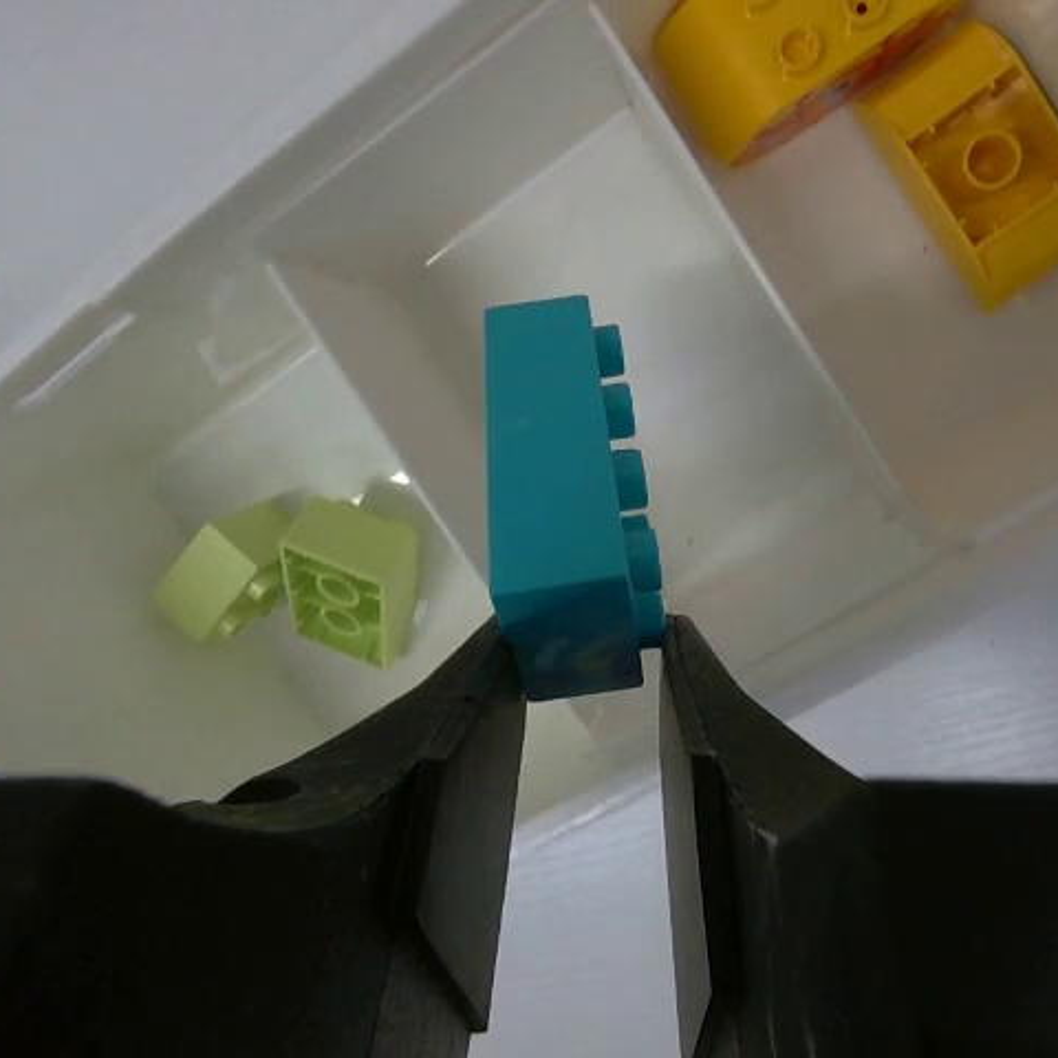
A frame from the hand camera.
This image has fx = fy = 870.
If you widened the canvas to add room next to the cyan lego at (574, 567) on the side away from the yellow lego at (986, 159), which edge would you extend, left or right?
Left
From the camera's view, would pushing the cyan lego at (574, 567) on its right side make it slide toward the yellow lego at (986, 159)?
No
